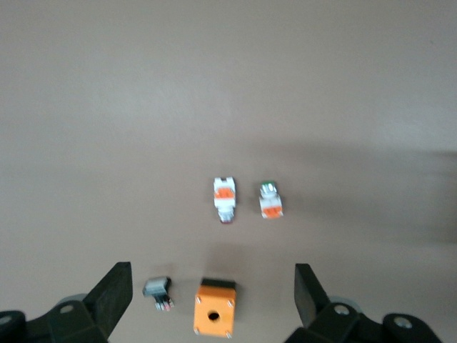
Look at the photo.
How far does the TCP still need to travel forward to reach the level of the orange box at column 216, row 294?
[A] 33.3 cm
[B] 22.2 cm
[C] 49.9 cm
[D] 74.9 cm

A

